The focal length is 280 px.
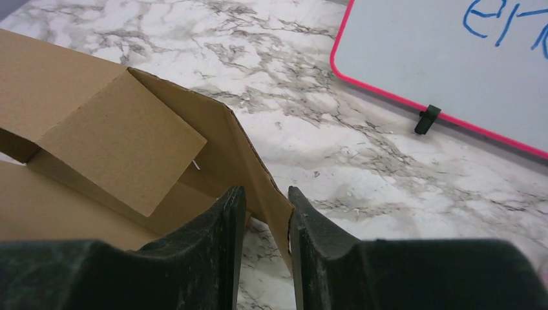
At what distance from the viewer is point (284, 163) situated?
32.2 centimetres

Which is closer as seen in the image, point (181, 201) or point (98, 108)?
point (98, 108)

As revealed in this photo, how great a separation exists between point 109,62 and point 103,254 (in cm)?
15.2

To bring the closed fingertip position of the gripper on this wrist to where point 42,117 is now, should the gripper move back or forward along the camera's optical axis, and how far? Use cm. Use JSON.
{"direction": "back", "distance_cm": 1.9}

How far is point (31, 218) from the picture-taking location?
1.041ft

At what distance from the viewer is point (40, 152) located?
0.36m

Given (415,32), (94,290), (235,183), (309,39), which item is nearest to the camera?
(94,290)

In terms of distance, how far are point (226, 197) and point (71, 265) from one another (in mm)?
91

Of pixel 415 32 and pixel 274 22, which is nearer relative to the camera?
pixel 415 32

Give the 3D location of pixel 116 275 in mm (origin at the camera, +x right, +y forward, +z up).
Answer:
(-21, 37, -16)

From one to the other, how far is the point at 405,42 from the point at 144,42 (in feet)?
1.26

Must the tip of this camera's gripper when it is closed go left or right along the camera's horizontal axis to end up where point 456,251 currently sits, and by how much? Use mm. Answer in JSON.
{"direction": "right", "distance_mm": 26}

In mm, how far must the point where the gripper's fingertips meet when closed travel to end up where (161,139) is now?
64

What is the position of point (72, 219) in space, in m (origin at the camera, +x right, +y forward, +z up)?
(-0.228, 0.312, -0.071)

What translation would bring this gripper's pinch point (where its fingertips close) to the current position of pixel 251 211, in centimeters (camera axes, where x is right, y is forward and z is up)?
(-1.8, 12.7, -3.5)

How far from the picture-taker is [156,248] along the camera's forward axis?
0.230 feet

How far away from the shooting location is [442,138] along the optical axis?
0.32 metres

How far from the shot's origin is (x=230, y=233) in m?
0.10

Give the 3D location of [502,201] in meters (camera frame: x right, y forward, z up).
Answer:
(0.228, 0.279, -0.045)

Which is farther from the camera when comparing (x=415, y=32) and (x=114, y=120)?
(x=415, y=32)

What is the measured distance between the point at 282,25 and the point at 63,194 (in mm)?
376

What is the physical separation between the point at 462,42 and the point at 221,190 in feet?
0.92

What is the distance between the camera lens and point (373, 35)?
31.4 cm

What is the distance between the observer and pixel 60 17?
501 mm

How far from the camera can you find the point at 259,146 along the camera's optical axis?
334mm

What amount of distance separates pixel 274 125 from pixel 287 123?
0.053 feet

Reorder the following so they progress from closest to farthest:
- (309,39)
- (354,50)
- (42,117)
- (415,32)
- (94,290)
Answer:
(94,290) → (42,117) → (415,32) → (354,50) → (309,39)
